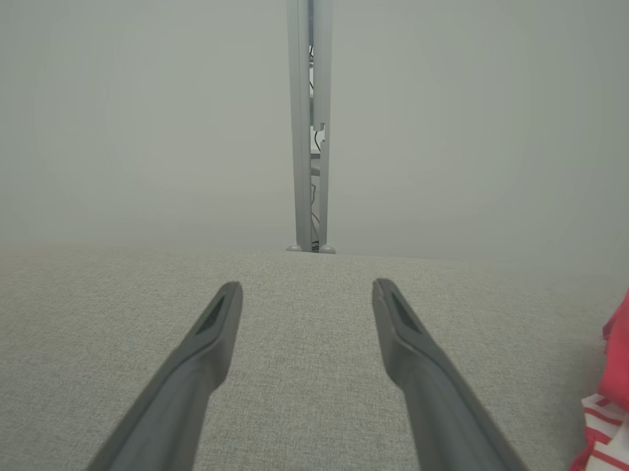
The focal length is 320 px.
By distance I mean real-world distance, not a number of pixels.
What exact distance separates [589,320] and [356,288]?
218 mm

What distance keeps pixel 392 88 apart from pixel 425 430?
2.012ft

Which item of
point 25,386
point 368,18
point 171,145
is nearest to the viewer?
point 25,386

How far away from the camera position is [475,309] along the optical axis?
319mm

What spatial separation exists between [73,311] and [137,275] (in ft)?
0.255

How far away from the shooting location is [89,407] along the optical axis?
212mm

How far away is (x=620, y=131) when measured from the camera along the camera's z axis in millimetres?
562

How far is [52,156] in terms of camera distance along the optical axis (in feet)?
2.350

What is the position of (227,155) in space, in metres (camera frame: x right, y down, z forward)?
(-0.182, -0.168, 0.674)

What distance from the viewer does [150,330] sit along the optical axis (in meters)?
0.282

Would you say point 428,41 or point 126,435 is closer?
point 126,435

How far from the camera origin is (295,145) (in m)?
0.651

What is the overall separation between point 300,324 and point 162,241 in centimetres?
61.8

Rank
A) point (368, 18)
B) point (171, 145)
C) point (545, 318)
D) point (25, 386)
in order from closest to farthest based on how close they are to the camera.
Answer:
point (25, 386) < point (545, 318) < point (368, 18) < point (171, 145)

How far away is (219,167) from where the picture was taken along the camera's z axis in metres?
0.688

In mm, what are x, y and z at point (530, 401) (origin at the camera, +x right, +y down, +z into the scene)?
(146, 112, 221)

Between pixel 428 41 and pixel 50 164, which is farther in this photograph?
pixel 50 164

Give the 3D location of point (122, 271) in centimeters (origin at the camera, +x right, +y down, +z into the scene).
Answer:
(-23.6, 4.5, 38.8)

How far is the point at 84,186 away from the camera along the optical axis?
74.1 cm

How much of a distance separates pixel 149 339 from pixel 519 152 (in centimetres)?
65.8

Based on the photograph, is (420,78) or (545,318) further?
(420,78)

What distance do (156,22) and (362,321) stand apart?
642 millimetres

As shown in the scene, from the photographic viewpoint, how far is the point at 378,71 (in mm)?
576
